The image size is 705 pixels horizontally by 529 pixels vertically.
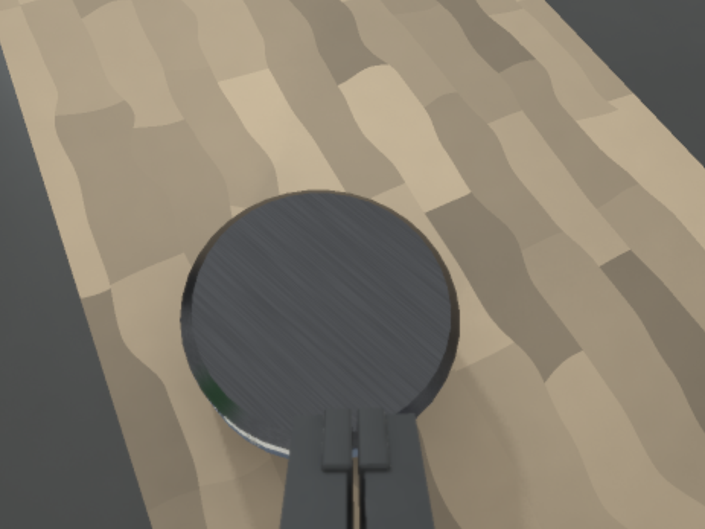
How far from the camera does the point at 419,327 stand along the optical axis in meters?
0.150

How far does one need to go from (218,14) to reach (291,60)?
4.7 cm

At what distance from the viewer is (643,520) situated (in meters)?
0.165

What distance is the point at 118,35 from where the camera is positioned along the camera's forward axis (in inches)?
9.38

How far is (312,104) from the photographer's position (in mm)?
231

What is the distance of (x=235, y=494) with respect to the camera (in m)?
0.156

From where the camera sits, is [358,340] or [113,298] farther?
[113,298]

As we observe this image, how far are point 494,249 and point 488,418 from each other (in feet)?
0.222

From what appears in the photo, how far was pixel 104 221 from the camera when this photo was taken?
19.4 cm

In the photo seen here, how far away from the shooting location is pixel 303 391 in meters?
0.138

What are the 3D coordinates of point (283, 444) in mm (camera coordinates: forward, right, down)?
(135, -18, 48)

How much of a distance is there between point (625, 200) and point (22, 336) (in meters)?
0.245

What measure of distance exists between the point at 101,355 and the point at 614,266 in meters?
0.198

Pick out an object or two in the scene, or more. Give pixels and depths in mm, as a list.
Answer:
- can (317, 314): 148 mm

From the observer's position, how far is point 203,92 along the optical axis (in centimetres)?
22.8

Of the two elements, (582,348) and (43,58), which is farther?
(43,58)

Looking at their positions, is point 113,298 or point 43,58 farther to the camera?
point 43,58

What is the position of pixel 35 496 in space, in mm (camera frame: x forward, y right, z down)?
(152, -96, 70)
